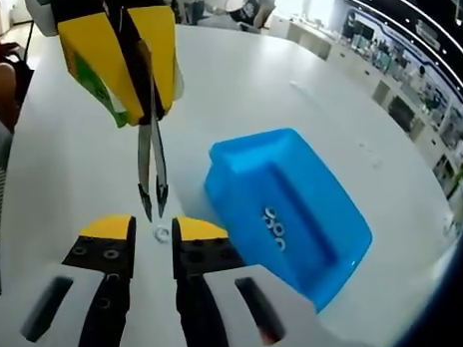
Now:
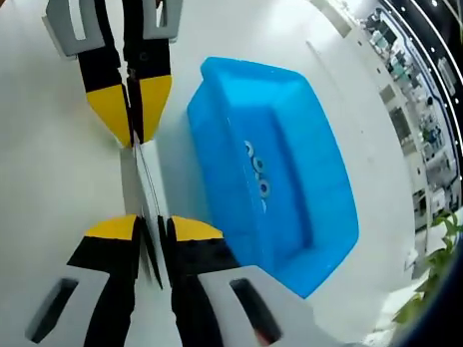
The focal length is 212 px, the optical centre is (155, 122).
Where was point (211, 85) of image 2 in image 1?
[220, 165]
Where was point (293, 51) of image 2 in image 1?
[281, 100]
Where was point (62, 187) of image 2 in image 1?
hidden
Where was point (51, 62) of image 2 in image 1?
[83, 163]
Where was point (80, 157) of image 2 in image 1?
hidden
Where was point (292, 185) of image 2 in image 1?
[303, 219]
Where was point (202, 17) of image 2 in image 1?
[197, 96]
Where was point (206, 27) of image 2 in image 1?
[202, 106]
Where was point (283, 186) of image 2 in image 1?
[296, 222]
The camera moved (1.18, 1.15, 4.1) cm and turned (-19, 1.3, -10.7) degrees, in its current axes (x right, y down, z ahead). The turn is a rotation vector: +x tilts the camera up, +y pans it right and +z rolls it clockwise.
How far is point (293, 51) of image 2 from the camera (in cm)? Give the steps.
Same point in image 1: (281, 100)
Lens distortion: too large to triangulate
Depth ≈ 30.3 cm
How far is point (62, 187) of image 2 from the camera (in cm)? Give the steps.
Same point in image 1: hidden, so can't triangulate
Depth ≈ 12.0 cm
